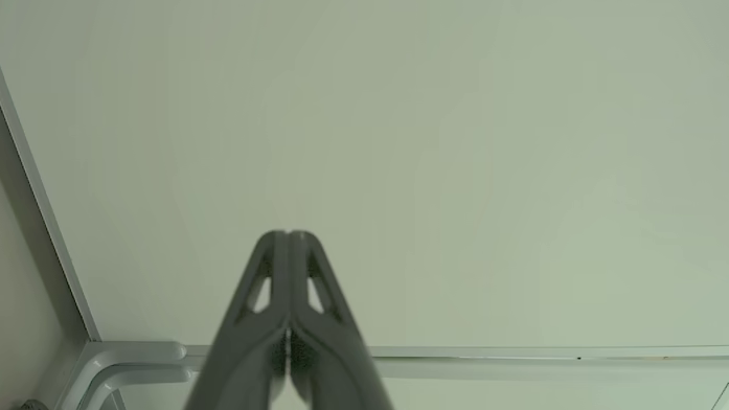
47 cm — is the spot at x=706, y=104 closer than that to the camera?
No
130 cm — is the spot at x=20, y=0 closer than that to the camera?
Yes
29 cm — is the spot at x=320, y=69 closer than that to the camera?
No
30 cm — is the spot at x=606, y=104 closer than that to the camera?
No
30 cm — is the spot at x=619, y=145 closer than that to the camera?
No
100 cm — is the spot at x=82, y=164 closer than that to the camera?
Yes
